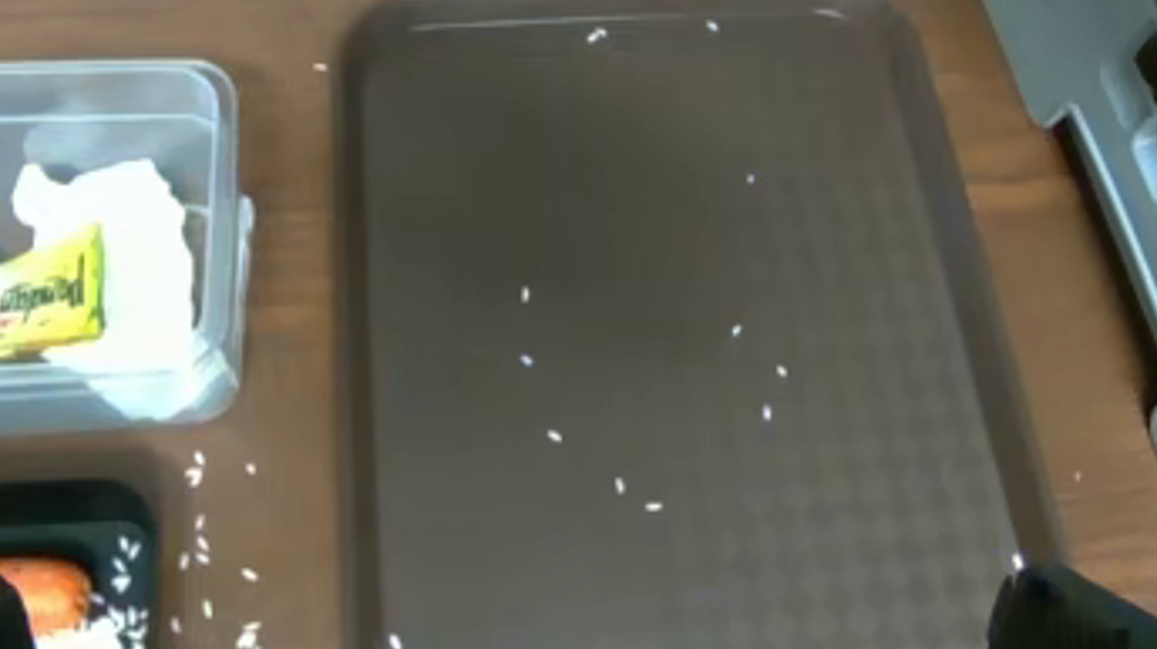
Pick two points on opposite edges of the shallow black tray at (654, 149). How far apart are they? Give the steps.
Actual size ≈ 30.2 cm
Opposite edges: (348, 417), (1020, 408)
Size in pixels = √((1020 − 348)² + (417 − 408)²) = 672 px
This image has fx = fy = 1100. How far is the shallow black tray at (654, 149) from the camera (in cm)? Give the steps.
Depth = focal length × actual size / size in pixels = 1100 × 30.2 / 672 = 49.4 cm
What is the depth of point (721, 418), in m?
0.485
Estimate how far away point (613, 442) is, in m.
0.478
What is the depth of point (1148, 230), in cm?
48.5
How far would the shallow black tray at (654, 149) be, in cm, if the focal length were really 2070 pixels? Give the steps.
Depth = focal length × actual size / size in pixels = 2070 × 30.2 / 672 = 93.0 cm
